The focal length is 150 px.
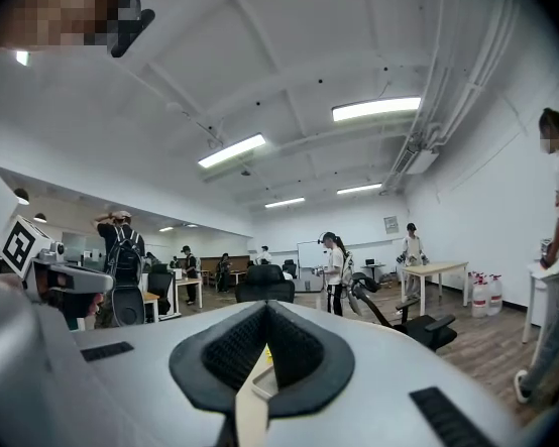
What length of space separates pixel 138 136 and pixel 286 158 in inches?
137.50

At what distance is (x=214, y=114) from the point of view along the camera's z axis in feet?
7.673

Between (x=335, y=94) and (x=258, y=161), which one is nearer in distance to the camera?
(x=335, y=94)

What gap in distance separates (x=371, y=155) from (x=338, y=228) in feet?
8.886

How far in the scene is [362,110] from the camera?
5.258 feet

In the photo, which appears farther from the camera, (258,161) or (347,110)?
(258,161)

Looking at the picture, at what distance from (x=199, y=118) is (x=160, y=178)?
1.587m

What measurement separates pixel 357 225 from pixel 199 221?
17.024 ft

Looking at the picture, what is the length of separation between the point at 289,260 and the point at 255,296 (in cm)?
456.8

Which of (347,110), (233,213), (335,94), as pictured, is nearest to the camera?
(347,110)

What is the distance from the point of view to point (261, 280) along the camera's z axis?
1.302 metres

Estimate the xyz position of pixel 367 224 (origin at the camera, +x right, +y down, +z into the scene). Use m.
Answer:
(3.162, 0.027, 5.105)

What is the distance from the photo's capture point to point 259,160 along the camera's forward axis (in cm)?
352.8

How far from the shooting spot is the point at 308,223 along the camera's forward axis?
5.845 metres

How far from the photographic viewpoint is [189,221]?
349.2cm

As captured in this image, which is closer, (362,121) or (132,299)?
(132,299)

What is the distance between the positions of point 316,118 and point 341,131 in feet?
1.888

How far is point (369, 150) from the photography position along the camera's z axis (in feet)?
11.280

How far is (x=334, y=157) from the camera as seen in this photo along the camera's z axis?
375.5cm

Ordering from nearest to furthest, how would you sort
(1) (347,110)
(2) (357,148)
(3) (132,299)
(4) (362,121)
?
(3) (132,299) < (1) (347,110) < (4) (362,121) < (2) (357,148)

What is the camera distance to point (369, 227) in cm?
506.7

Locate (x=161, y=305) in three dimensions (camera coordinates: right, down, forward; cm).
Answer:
(-182.8, 129.2, 181.9)

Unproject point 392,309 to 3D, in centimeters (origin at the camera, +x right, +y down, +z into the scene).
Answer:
(232.2, 172.0, 249.9)
